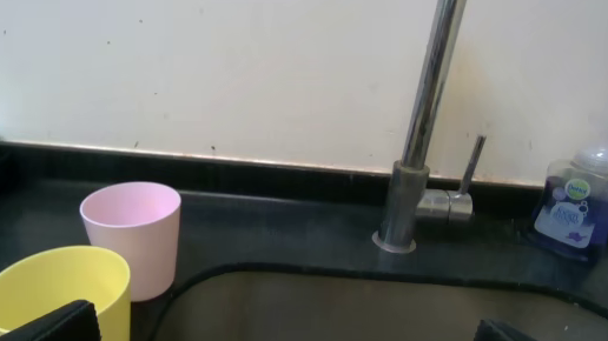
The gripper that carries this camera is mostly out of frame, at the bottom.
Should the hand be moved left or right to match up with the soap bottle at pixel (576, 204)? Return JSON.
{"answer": "right"}
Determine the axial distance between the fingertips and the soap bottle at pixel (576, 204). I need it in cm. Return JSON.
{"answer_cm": 28.4}
